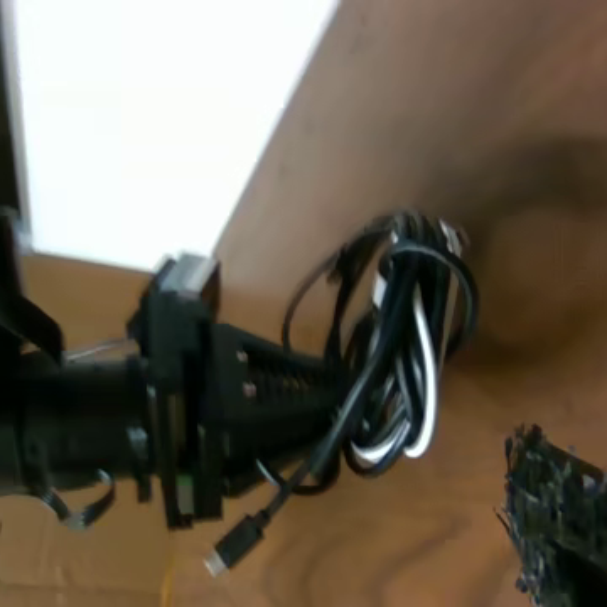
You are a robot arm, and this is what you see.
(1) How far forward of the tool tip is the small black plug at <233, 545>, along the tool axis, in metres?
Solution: 0.080 metres
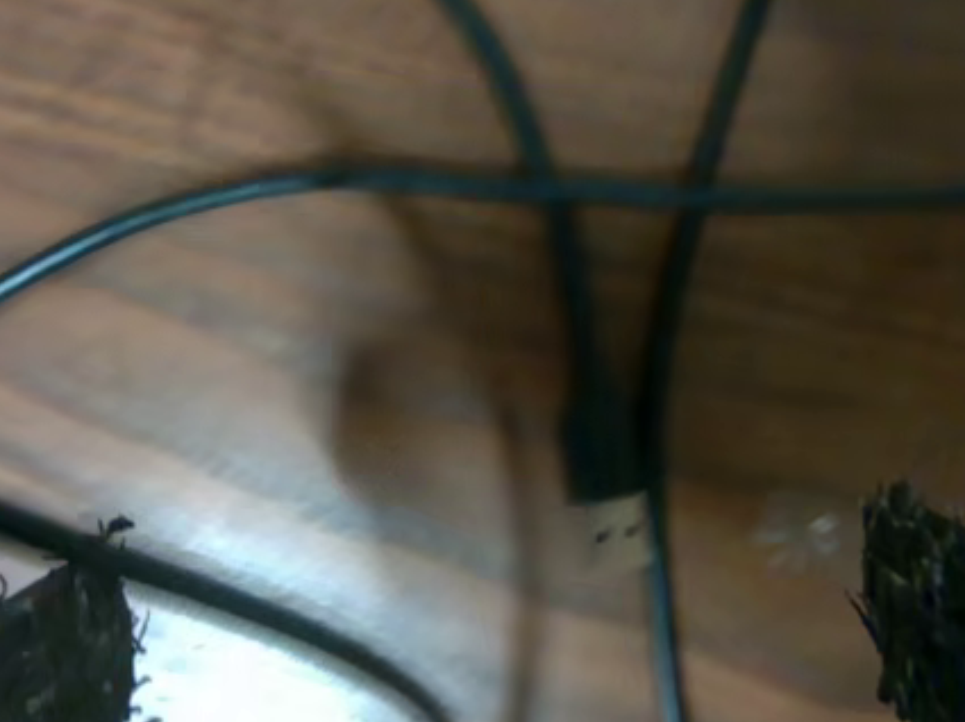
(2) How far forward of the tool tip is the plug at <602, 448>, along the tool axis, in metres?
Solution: 0.048 metres
